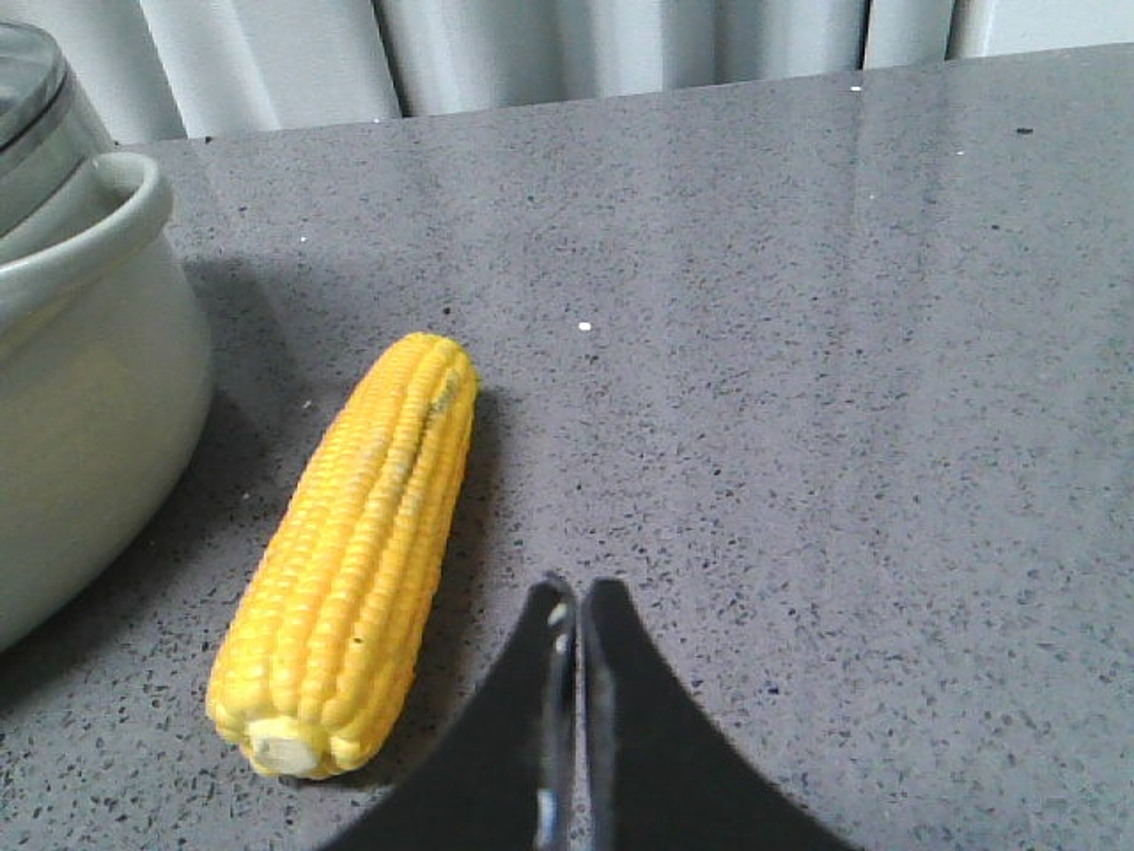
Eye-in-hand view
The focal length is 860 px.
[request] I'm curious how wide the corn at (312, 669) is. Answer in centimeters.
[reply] Around 4.5 cm
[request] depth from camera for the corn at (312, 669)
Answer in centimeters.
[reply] Around 20.5 cm
